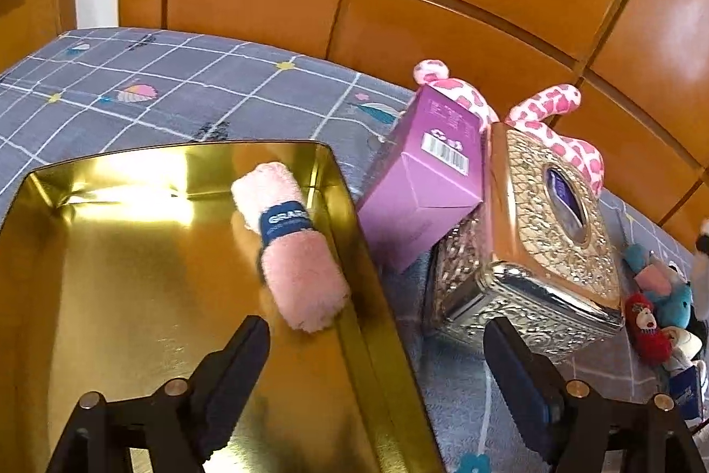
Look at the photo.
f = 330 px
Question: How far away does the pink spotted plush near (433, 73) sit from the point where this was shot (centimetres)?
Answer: The pink spotted plush near (433, 73) sits about 29 cm away.

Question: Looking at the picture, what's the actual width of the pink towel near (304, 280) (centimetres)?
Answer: That'd be about 4 cm.

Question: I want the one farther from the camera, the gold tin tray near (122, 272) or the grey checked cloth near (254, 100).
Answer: The grey checked cloth is the more distant one.

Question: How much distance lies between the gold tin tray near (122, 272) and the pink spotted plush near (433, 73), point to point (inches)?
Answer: Around 13 in, point to point.

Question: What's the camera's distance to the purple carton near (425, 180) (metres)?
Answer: It's about 0.19 m away.

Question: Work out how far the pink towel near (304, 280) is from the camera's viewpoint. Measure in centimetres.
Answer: Approximately 19 cm.

